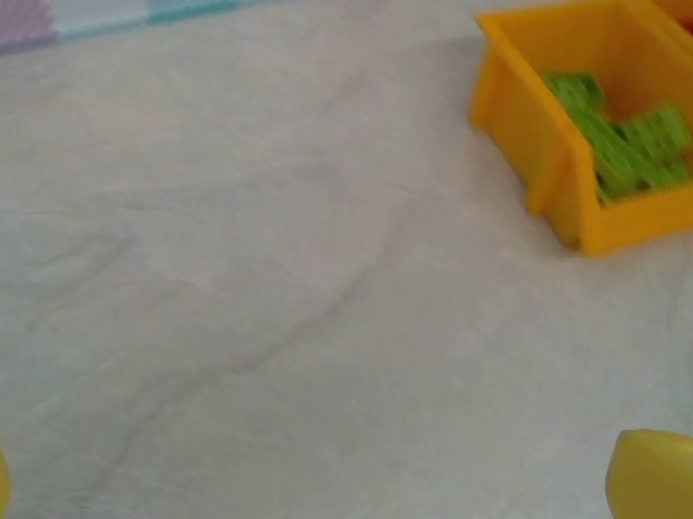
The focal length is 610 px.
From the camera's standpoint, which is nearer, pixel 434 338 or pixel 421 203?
pixel 434 338

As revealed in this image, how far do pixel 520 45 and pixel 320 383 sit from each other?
0.28m

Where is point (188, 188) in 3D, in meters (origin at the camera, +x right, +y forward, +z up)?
(-0.112, 0.420, 0.051)

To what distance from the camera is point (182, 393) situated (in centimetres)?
33.3

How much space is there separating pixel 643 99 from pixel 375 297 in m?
0.25

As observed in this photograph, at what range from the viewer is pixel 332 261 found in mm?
390

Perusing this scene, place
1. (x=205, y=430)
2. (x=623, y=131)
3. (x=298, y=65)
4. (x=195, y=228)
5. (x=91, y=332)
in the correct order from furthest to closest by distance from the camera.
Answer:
(x=298, y=65) → (x=623, y=131) → (x=195, y=228) → (x=91, y=332) → (x=205, y=430)

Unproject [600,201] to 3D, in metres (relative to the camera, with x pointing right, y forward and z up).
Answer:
(0.167, 0.408, 0.038)

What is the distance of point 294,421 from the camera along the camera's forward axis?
32.8cm

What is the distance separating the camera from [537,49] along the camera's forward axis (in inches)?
17.67

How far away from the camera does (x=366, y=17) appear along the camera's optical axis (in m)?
0.55

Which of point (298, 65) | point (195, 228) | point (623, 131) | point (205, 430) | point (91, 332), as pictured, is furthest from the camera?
point (298, 65)

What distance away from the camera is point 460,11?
56.2 cm

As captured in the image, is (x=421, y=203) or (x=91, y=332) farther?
(x=421, y=203)

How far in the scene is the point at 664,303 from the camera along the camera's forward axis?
0.39 meters

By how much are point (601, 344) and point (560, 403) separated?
0.160 feet

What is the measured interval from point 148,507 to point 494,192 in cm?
29.6

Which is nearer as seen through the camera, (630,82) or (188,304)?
(188,304)

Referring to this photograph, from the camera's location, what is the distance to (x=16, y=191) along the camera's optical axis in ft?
1.35

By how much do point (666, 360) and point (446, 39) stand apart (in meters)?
0.32

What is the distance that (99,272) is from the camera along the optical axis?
37.5cm

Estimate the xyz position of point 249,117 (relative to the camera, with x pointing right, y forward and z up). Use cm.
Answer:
(-7.6, 46.5, 11.1)

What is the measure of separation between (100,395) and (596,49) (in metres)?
0.42
